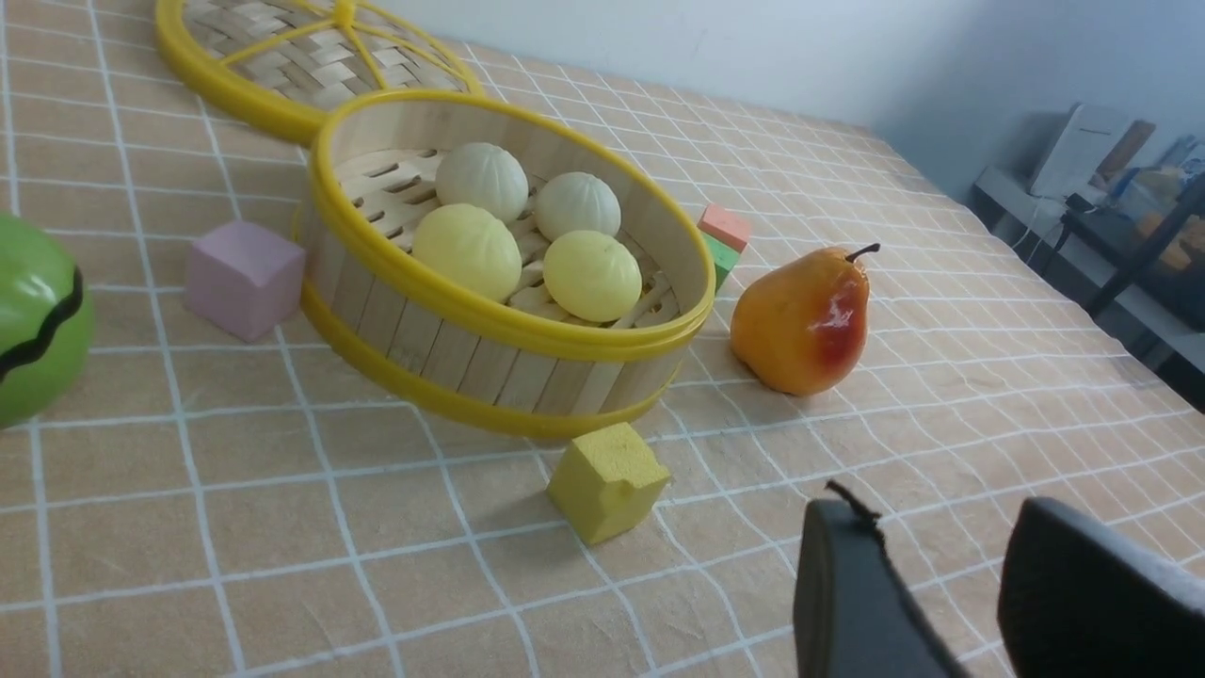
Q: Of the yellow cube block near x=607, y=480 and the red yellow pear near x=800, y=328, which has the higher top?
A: The red yellow pear
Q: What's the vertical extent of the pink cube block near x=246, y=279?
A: Approximately 1.4 in
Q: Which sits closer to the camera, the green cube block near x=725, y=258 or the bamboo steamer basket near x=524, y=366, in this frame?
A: The bamboo steamer basket
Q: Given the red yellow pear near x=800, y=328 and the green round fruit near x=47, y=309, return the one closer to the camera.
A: The green round fruit
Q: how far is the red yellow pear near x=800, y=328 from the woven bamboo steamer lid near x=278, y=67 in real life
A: Approximately 14.1 in
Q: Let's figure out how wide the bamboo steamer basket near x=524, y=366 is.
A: Approximately 7.8 in
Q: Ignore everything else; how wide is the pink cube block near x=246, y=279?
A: Approximately 2.0 in
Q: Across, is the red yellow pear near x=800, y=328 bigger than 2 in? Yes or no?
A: Yes
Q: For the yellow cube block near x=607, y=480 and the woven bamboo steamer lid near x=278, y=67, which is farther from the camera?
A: The woven bamboo steamer lid
